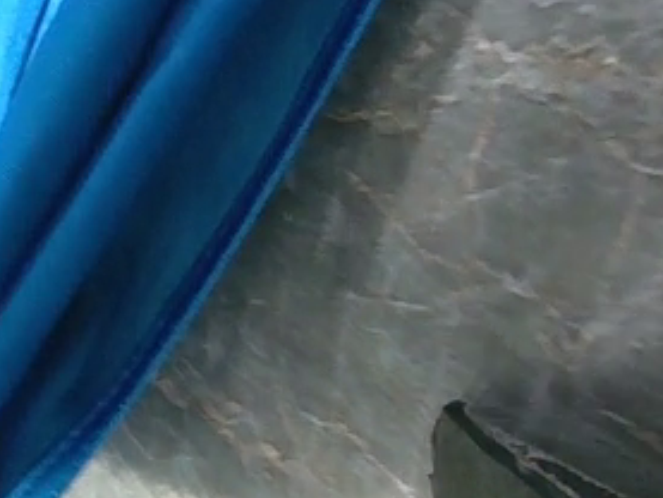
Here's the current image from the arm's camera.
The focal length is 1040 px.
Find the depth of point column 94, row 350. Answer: 17.8 centimeters
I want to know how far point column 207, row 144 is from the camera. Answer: 16.4 centimeters
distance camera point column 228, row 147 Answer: 16.5 centimeters
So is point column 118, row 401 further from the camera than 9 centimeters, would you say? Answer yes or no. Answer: yes
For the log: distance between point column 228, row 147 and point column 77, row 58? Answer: 2.8 centimeters
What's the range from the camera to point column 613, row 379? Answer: 13.7 centimeters
